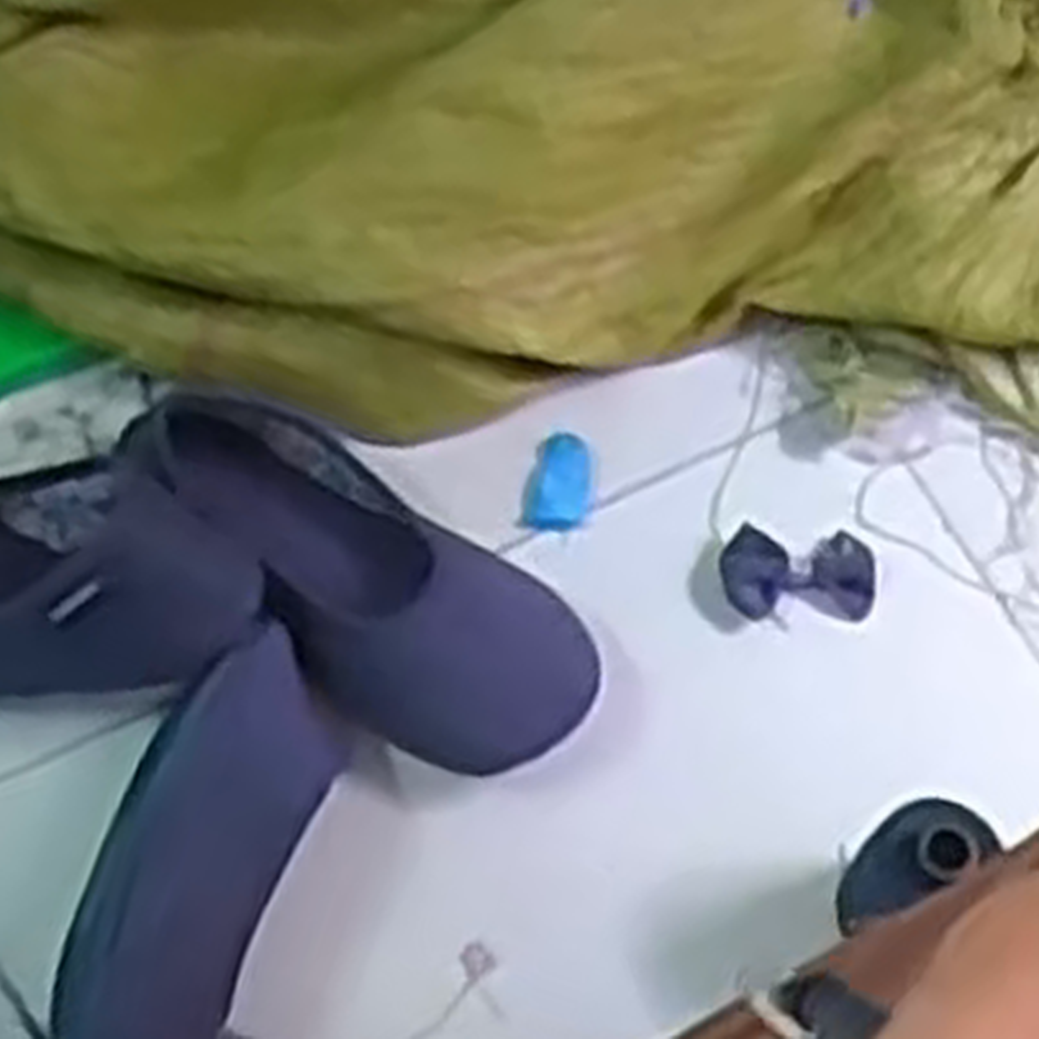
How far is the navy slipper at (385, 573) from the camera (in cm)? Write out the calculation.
Edges: (126, 438), (572, 733)
Actual size across the view ≈ 24.0 cm
Apparent size = √((572 - 126)² + (733 - 438)²) = 535 px
Focal length ≈ 1940 px
Distance = focal length × actual size / apparent size = 1940 × 24.0 / 535 = 87.0 cm
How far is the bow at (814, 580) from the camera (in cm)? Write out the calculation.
Edges: (718, 572), (877, 573)
Actual size across the view ≈ 7.5 cm
Apparent size = √((877 - 718)² + (573 - 572)²) = 159 px
Distance = focal length × actual size / apparent size = 1940 × 7.5 / 159 = 91.5 cm
